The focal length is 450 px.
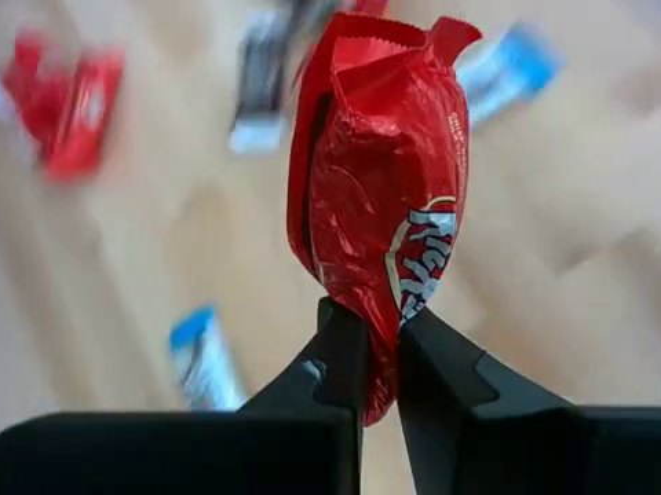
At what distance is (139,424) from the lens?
0.035 meters

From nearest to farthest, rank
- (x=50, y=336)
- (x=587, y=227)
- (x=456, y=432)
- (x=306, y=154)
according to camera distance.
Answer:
(x=456, y=432)
(x=306, y=154)
(x=587, y=227)
(x=50, y=336)

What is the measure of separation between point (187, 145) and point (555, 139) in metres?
0.214

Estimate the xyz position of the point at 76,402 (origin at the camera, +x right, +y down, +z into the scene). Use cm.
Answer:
(-15.5, 9.5, 27.8)

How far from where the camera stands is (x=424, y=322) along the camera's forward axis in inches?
3.53

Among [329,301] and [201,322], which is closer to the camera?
[329,301]

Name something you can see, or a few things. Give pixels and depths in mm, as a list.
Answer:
- bright red candy (379, 206): 89 mm

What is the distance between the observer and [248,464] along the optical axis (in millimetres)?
36

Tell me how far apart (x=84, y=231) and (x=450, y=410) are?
0.297m

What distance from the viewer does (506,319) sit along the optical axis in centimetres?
21.6

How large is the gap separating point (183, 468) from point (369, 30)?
3.27 inches

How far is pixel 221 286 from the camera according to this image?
0.263m

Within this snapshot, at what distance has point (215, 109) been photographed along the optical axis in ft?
0.935

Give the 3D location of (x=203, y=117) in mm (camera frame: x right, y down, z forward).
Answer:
(-81, -83, 287)

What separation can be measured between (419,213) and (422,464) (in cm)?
4.5

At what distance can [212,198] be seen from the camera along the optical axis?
275 mm

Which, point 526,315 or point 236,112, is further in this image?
point 236,112

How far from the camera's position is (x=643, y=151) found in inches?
8.28
